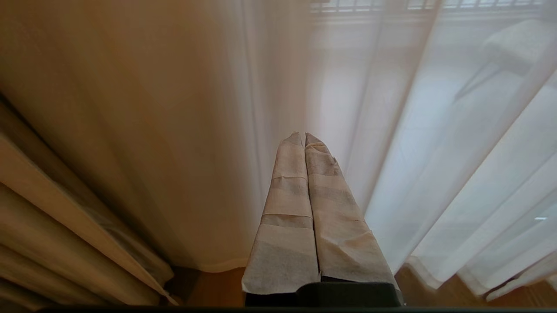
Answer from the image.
- point 30,69 range from camera: 527 mm
- point 287,110 range from camera: 611 mm
- point 369,206 range from camera: 855 mm
- point 234,291 range from camera: 1144 mm
- point 22,143 range from camera: 540 mm
